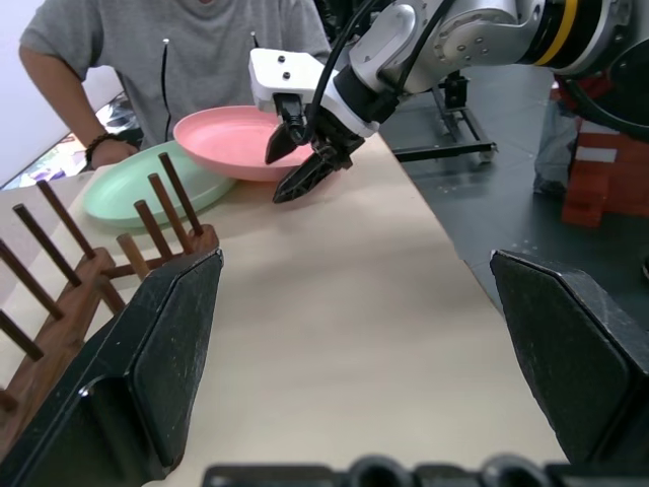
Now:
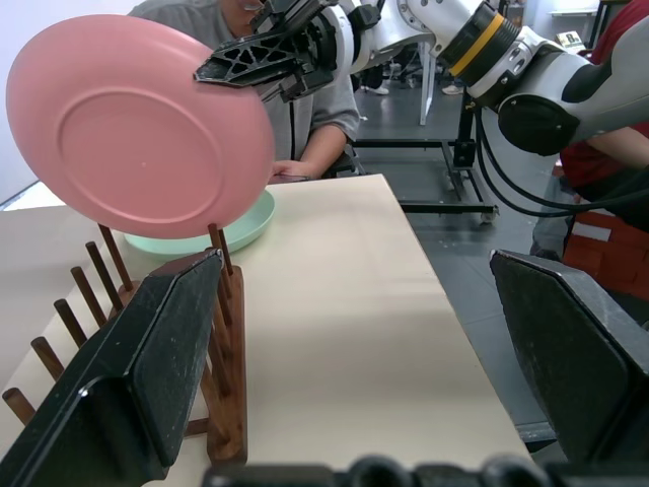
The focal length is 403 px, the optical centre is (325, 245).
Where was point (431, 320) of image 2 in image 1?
[421, 249]
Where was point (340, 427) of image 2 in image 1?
[323, 375]
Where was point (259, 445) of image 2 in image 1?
[233, 406]
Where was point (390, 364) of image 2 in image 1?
[378, 302]
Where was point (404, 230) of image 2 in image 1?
[387, 163]
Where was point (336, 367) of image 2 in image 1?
[316, 312]
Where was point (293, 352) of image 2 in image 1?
[269, 302]
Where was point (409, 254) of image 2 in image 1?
[393, 185]
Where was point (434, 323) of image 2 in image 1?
[424, 252]
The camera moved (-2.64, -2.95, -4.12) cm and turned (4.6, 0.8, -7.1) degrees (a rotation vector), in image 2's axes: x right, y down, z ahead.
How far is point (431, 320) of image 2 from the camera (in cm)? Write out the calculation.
In image 1: (421, 249)
Lens distortion: small
Corrected for the turn = (421, 249) rotated by (-4.6, -0.8, 7.1) degrees = (412, 293)
Disparity in y = 293 - 320 = -27 px
Pixels from centre = 293 - 245 = 48 px
Depth = (focal length * move down - pixels from centre * move ahead) / disparity = (403 * (-2.95) - 48 * (-4.12)) / (-27) = (-1188.85 - (-197.76)) / (-27) = -991.09 / (-27) = 36.7 cm
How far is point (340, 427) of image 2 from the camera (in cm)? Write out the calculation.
In image 1: (323, 375)
Lens distortion: small
Corrected for the turn = (323, 375) rotated by (-4.6, -0.8, 7.1) degrees = (299, 410)
Disparity in x = 299 - 340 = -41 px
Pixels from centre = 299 - 325 = -26 px
Depth = (focal length * move right - pixels from centre * move ahead) / disparity = (403 * (-2.64) - (-26) * (-4.12)) / (-41) = (-1063.92 - 107.12) / (-41) = -1171.04 / (-41) = 28.6 cm
